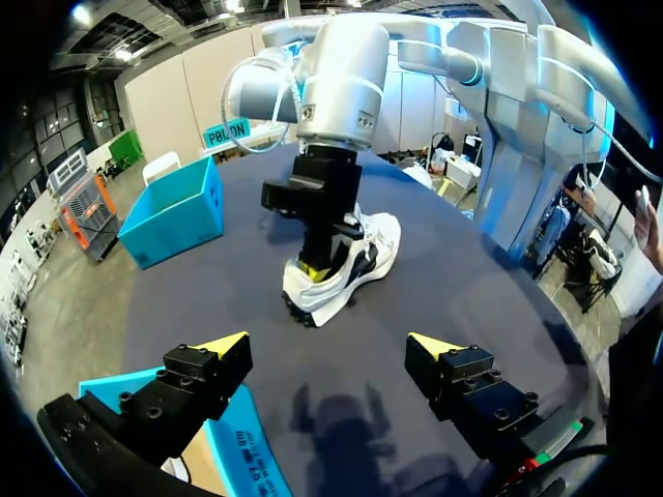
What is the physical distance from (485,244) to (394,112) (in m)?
2.437

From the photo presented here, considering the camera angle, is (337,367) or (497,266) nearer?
(337,367)

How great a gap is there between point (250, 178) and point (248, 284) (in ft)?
1.766

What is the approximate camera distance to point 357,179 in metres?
0.257

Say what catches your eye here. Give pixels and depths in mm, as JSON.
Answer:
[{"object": "trainer", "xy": [352, 260], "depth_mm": 320}]

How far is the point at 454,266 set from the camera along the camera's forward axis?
0.419 metres

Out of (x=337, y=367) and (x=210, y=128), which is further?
(x=210, y=128)

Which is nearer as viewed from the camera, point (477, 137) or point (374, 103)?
point (374, 103)

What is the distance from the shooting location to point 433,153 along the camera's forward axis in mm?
2339

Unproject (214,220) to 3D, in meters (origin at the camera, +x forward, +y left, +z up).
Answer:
(0.513, 0.300, 0.088)

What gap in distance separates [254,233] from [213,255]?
0.397 ft

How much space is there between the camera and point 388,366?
0.976 feet

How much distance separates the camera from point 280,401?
268 mm

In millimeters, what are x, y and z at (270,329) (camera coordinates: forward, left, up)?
(357, 103, -133)

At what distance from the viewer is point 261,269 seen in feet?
1.500

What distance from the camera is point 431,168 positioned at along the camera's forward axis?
2.345 metres

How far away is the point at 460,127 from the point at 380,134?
1188mm

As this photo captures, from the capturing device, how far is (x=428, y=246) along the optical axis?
1.524 ft
